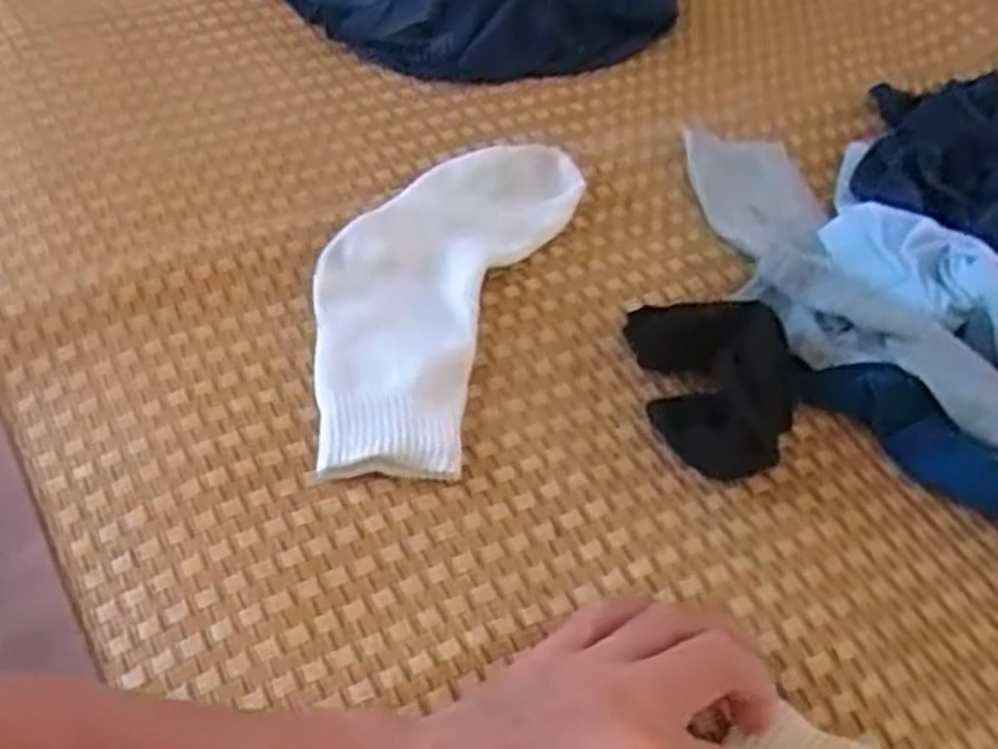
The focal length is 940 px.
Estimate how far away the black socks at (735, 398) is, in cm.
48.7
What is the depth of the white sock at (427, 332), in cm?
53.6
